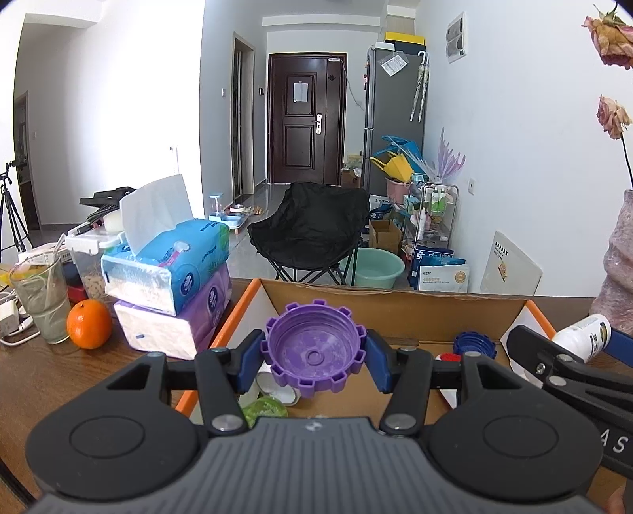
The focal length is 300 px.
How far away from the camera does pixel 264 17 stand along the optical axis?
3.12 metres

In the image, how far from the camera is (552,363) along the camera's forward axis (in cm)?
9.2

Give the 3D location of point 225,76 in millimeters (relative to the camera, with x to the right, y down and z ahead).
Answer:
(-925, -1931, 2495)

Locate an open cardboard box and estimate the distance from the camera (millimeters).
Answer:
(396, 303), 310 millimeters

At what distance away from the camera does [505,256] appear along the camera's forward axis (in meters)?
1.12

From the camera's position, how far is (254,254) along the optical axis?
2.26 metres

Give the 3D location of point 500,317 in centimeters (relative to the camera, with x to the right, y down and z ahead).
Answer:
(22.1, 6.4, 30.0)

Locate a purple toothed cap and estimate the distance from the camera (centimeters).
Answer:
(315, 350), 14.8 centimeters

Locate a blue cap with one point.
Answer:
(474, 345)

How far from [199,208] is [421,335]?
255.5cm

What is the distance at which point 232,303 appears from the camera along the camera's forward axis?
0.39m

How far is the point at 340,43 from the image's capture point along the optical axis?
135.37 inches

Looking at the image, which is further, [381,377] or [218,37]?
[218,37]

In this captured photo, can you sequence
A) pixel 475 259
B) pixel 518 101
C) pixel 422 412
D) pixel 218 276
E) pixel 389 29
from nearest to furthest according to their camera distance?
pixel 422 412
pixel 218 276
pixel 518 101
pixel 475 259
pixel 389 29

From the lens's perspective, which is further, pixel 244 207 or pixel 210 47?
pixel 244 207

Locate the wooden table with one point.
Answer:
[59,380]

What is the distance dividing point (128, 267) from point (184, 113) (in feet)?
8.02

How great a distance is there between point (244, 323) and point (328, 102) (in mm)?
4400

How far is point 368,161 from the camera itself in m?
2.64

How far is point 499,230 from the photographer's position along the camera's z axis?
120.1 cm

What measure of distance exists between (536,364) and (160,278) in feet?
0.93

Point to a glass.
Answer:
(42, 301)

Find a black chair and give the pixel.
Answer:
[313, 229]
